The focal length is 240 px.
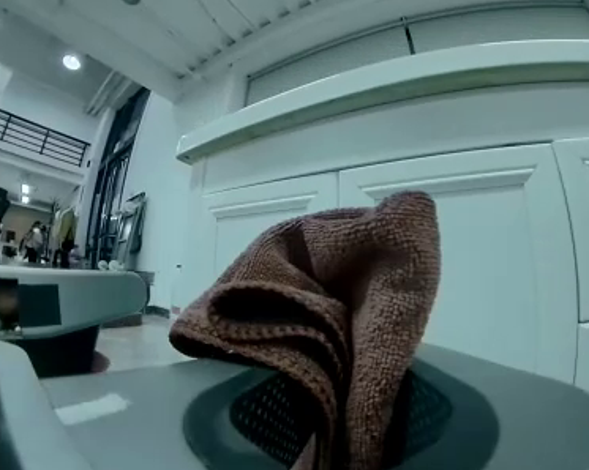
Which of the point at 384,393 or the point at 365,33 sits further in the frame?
the point at 365,33

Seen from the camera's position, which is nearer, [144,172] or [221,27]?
[221,27]

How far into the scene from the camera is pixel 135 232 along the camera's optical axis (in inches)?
118.72

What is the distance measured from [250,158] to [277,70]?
7.925 ft

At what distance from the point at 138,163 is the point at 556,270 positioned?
4.435 m

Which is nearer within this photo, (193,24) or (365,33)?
(365,33)

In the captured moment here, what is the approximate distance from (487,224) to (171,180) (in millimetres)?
3074

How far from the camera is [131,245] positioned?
9.851 feet

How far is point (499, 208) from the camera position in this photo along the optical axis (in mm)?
210

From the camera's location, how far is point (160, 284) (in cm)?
265.1

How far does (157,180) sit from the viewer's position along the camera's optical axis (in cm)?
295.2

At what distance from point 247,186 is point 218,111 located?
2.431 metres

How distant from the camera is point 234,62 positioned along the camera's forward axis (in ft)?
7.681

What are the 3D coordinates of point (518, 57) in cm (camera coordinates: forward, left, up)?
(16.7, -26.9, 22.8)

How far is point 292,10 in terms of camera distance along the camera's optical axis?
182.0 cm

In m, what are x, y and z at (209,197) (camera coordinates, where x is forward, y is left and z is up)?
(0.472, 0.169, 0.071)

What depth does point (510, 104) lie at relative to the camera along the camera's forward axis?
0.200 metres

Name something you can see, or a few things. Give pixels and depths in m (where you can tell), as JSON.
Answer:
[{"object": "cloth", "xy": [322, 294]}, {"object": "doors", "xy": [515, 234], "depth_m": 0.197}]
